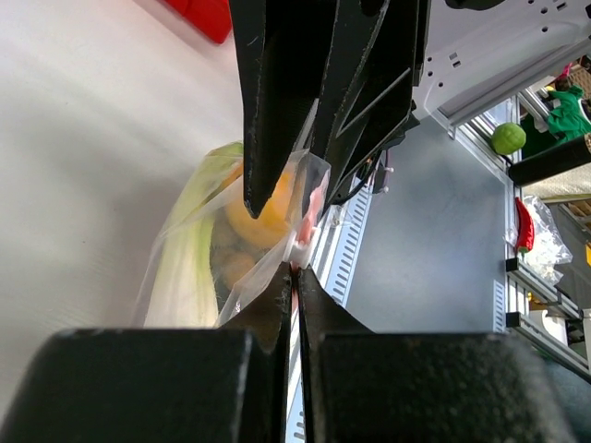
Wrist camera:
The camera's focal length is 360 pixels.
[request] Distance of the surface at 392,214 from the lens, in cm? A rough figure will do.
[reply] 60 centimeters.
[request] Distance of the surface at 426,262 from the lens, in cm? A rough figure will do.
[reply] 61 centimeters.
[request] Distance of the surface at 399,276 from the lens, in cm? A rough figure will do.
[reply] 57 centimeters.
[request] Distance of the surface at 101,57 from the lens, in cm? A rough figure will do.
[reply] 41 centimeters.
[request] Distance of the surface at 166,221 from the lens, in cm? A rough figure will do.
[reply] 39 centimeters.
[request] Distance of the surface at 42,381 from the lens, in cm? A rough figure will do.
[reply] 3 centimeters.
